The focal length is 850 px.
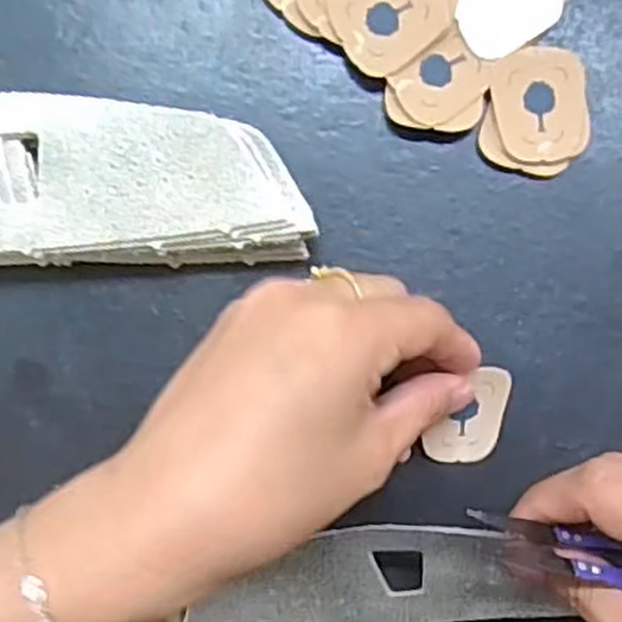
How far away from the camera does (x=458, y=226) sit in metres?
0.317

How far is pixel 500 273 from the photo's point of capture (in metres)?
0.316

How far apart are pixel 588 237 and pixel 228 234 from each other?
5.16 inches

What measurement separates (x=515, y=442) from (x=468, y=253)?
7.3 centimetres

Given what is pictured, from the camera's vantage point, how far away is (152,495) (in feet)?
0.761

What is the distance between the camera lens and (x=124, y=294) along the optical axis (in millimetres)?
320

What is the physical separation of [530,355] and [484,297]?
28 millimetres

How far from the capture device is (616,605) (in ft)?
0.821

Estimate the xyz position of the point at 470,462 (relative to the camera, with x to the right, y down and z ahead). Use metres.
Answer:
(0.060, 0.056, 0.311)

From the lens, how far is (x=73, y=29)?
318 millimetres

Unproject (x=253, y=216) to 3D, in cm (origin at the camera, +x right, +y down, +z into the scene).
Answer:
(-1.9, -3.1, 29.6)

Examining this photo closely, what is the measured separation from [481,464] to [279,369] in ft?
0.378

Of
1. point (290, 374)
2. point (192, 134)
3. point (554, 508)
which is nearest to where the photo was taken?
point (290, 374)

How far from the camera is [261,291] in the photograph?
0.250 metres

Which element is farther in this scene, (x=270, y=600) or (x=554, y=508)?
(x=270, y=600)

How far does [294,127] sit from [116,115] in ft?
0.202

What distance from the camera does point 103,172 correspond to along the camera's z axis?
0.978 ft

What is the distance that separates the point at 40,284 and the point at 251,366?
116 millimetres

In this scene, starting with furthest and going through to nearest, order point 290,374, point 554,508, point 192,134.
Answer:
1. point 192,134
2. point 554,508
3. point 290,374

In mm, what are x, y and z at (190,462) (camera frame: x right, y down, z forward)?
(-32, 41, 231)

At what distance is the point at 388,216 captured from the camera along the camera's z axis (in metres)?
0.318

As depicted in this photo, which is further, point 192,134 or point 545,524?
point 192,134

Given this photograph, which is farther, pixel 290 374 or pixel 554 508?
pixel 554 508
